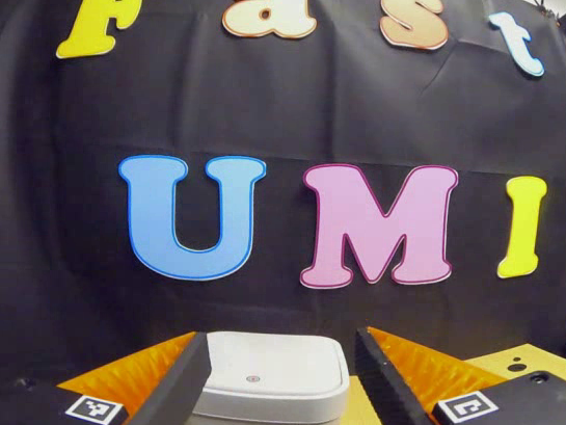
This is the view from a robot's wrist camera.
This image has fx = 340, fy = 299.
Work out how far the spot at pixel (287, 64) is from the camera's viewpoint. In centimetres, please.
67.3

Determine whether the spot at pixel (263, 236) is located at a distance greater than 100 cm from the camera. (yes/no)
No.

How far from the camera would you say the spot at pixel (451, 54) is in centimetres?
66.7

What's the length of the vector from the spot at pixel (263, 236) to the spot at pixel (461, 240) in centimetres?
46.7

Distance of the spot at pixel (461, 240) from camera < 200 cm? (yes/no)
Yes.

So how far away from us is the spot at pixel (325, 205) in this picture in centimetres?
70.0

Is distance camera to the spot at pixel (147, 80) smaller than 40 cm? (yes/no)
No.

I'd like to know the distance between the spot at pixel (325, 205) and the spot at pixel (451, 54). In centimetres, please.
54.0

